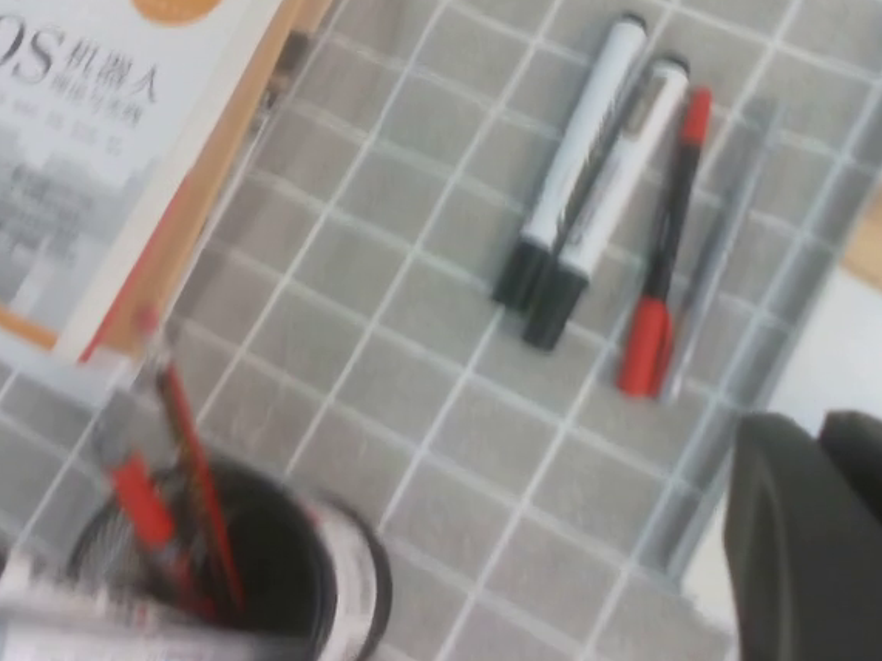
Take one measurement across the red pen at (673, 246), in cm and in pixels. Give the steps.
Physical span ~ 13.4 cm
Endpoints: (635, 396), (711, 103)
Apparent span = sqrt((711 - 635)**2 + (396 - 103)**2) = 303 px
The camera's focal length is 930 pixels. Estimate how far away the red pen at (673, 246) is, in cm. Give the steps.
Depth = focal length * physical span / apparent span = 930 * 13.4 / 303 = 41.1 cm
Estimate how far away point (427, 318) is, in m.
0.408
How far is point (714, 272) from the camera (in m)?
0.388
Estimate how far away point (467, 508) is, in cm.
38.6
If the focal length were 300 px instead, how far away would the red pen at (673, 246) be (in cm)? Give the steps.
Depth = focal length * physical span / apparent span = 300 * 13.4 / 303 = 13.3 cm
